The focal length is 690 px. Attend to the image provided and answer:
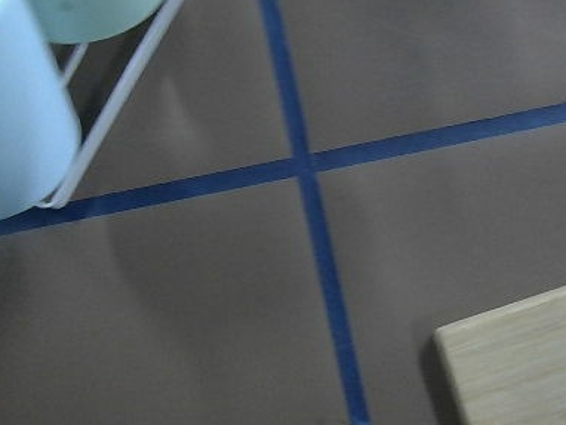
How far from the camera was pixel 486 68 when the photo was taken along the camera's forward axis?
1.130ft

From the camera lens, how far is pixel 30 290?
0.345m

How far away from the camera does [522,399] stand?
0.318m

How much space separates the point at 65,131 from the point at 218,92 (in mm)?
106

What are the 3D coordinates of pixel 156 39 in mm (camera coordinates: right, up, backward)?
(-62, 86, -348)

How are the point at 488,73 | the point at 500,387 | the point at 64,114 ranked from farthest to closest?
the point at 488,73
the point at 500,387
the point at 64,114

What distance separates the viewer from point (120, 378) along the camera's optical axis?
0.341 metres

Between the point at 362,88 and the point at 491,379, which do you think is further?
the point at 362,88

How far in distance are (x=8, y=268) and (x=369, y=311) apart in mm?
177

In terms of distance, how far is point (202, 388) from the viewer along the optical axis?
0.339 meters

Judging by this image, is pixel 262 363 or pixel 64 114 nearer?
pixel 64 114

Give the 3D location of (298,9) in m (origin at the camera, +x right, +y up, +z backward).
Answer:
(0.008, 0.103, -0.350)

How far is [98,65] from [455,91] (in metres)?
0.179

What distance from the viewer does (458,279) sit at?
1.108 feet

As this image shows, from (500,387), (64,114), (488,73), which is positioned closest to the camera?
(64,114)

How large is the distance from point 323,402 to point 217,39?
0.617 feet

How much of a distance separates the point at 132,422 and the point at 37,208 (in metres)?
0.114

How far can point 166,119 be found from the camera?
34.9 centimetres

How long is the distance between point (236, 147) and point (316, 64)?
58 millimetres

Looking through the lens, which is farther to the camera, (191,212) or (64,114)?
(191,212)

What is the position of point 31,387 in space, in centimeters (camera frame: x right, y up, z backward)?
(-12.0, -8.4, -34.2)

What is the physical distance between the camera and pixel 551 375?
31.9 cm

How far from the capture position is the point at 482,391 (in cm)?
31.9
